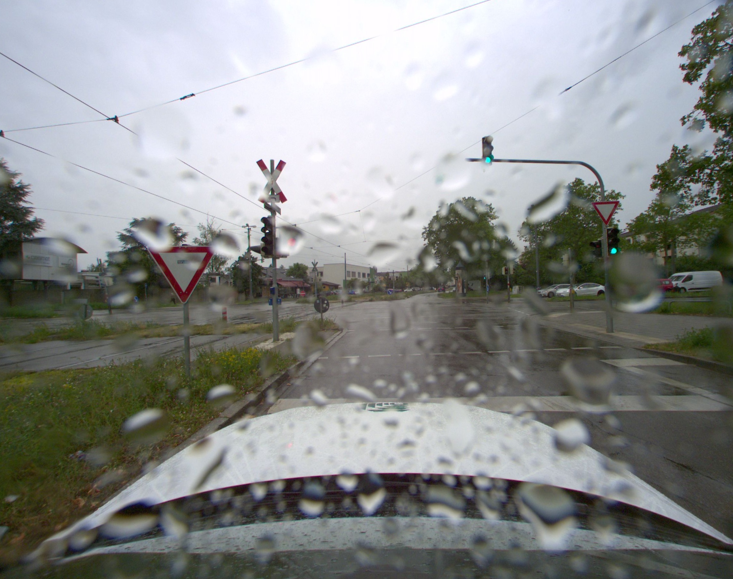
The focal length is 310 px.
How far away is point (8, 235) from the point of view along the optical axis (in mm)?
37713

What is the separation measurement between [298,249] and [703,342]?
32.7 ft

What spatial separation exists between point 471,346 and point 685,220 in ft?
149

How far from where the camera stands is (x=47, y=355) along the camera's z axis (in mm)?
8078

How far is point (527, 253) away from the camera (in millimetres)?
43092

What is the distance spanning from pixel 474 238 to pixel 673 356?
51.3 metres

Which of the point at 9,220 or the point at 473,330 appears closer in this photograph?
the point at 473,330

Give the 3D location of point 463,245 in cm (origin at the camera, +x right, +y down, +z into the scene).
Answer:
(1538, -689, 4836)

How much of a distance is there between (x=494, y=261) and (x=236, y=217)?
163ft

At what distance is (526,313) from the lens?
51.7ft

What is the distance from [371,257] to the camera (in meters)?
36.1

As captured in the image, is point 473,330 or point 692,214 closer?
point 473,330

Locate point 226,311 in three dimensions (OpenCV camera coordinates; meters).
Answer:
(-6.31, 1.00, 14.27)

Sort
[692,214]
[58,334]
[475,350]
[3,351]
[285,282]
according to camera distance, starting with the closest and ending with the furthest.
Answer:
[475,350]
[3,351]
[58,334]
[692,214]
[285,282]

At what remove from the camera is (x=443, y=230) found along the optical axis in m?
50.8

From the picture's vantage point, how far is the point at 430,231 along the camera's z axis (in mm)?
52032

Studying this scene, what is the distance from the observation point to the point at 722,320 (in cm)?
937

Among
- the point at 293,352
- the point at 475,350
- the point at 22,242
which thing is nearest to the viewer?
the point at 293,352

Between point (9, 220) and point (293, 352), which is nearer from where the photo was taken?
point (293, 352)

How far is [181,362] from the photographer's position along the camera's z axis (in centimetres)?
587

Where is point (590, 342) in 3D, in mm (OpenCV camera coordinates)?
(5796, 1339, 7772)

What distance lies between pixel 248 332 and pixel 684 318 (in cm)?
1512

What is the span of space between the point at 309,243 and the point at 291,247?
0.54m
